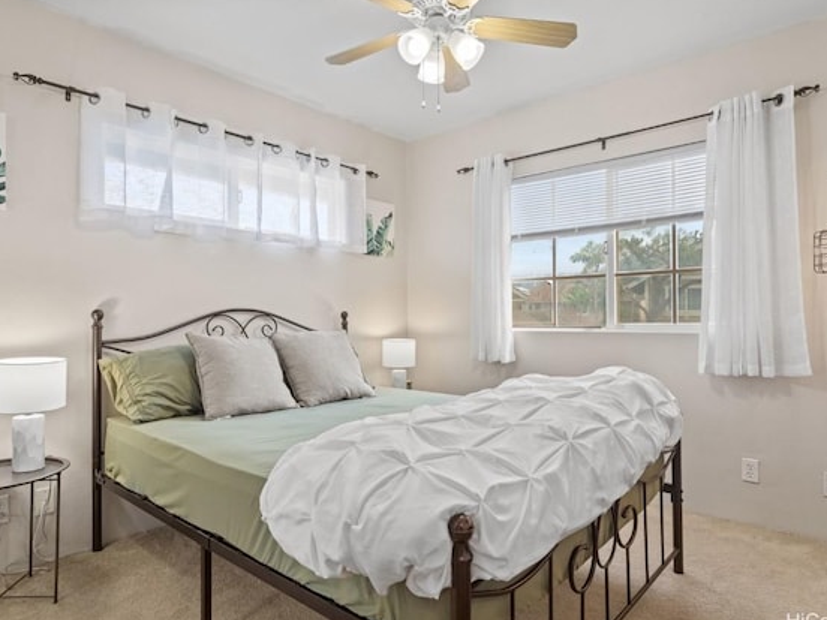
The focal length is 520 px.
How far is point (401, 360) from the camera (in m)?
4.027
